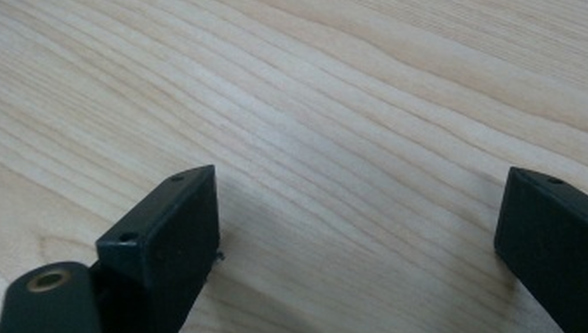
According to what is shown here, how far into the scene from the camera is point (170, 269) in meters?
0.069

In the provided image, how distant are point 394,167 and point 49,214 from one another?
4.00 inches

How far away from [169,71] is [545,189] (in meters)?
0.121

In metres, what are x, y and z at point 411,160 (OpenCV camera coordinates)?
(0.036, -0.002, 0.114)

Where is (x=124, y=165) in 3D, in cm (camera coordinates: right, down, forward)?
(-5.2, 0.0, 11.9)

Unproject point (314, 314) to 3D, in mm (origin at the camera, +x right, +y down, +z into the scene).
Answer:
(5, 38, 94)

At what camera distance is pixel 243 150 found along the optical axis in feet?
0.391

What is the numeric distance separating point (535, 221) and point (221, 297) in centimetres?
7.6

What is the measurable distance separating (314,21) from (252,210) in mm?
80

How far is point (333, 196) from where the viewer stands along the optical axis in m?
0.109

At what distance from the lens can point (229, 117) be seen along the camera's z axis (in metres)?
0.126

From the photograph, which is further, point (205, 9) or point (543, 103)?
point (205, 9)

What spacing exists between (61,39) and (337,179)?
4.66 inches

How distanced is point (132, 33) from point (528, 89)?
0.476 ft

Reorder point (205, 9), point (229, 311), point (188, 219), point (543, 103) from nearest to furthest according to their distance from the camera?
1. point (188, 219)
2. point (229, 311)
3. point (543, 103)
4. point (205, 9)

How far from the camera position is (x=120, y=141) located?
0.123 meters

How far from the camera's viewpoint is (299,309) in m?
0.095

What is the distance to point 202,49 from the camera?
0.141 m

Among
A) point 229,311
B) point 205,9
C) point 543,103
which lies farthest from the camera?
point 205,9

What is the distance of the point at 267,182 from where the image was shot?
11.3 cm

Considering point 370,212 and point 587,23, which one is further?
point 587,23

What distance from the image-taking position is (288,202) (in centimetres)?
11.0

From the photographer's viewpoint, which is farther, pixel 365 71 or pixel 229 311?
pixel 365 71
